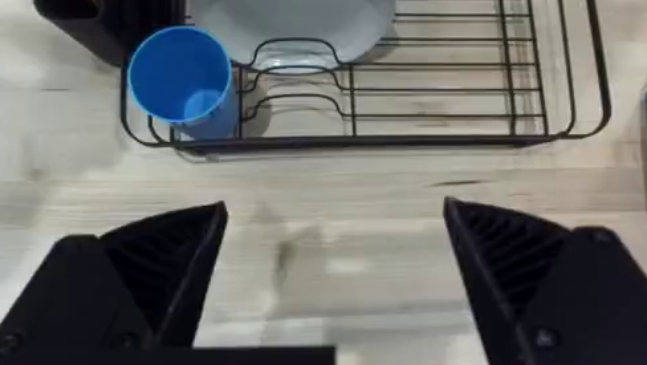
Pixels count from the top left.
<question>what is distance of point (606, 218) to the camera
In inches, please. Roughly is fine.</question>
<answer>19</answer>
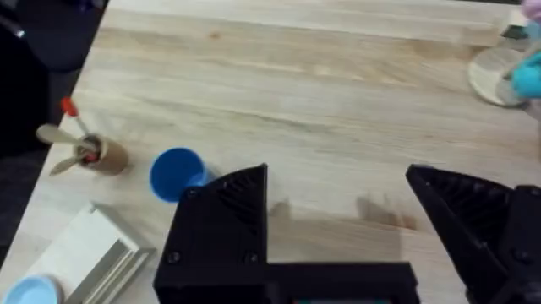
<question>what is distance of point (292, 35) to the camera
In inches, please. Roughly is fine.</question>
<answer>22</answer>
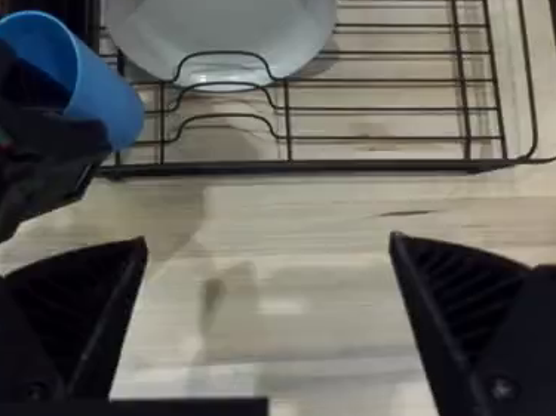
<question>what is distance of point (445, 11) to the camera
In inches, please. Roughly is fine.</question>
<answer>20</answer>
